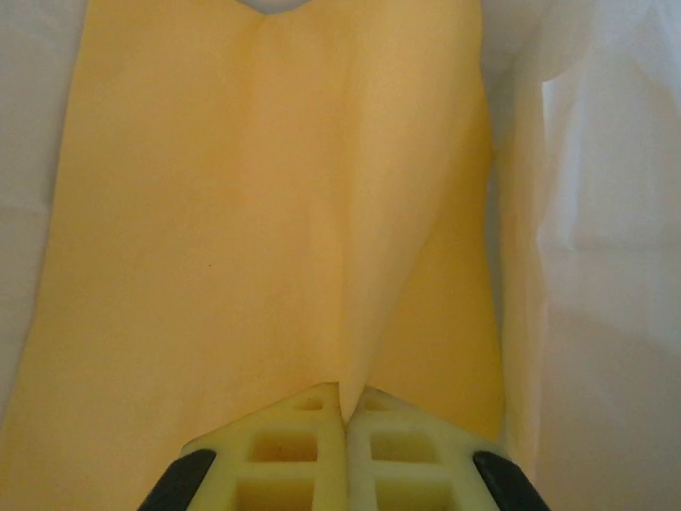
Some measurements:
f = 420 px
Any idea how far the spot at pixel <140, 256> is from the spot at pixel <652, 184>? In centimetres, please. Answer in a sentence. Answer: As the crow flies, the spot at pixel <140, 256> to the spot at pixel <652, 184> is 14.4 cm.
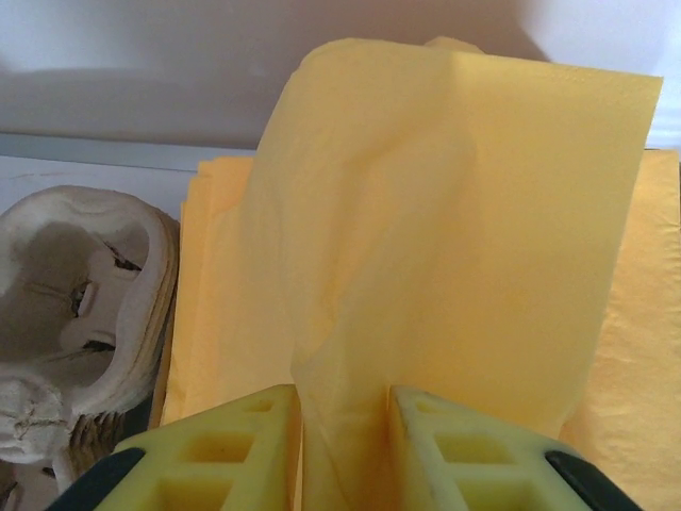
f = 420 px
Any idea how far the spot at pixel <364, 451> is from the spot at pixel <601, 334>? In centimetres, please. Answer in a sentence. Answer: As the crow flies, the spot at pixel <364, 451> to the spot at pixel <601, 334> is 11.3 cm.
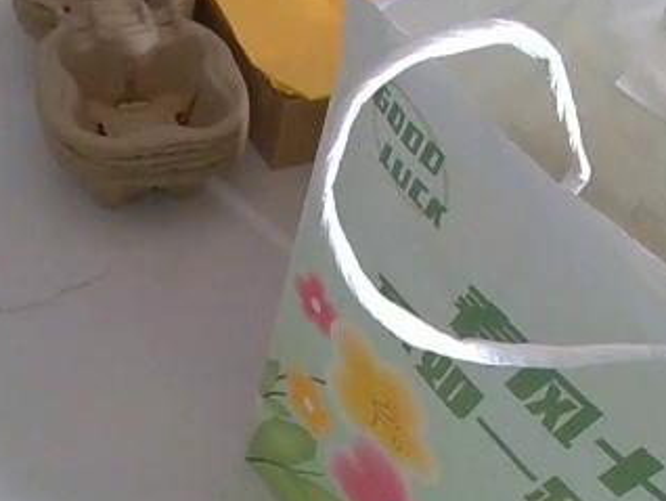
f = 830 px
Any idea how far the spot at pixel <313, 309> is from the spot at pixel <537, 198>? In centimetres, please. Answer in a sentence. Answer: As the crow flies, the spot at pixel <313, 309> to the spot at pixel <537, 198> is 12.0 cm.
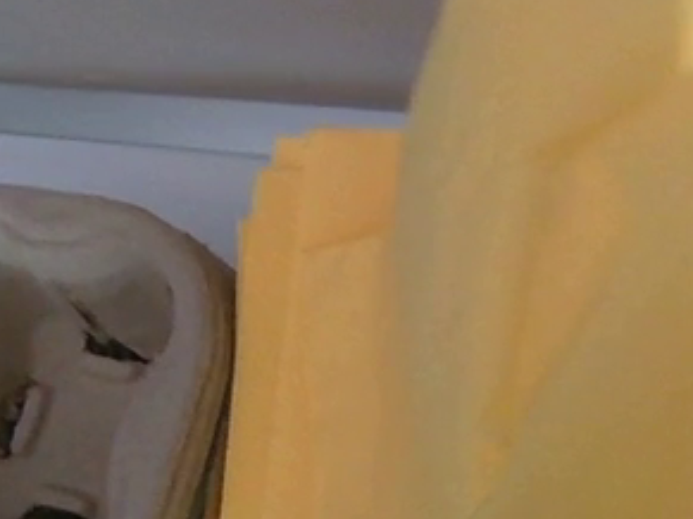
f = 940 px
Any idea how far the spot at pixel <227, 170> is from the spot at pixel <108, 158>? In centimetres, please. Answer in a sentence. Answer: As the crow flies, the spot at pixel <227, 170> to the spot at pixel <108, 158> is 4.5 cm.
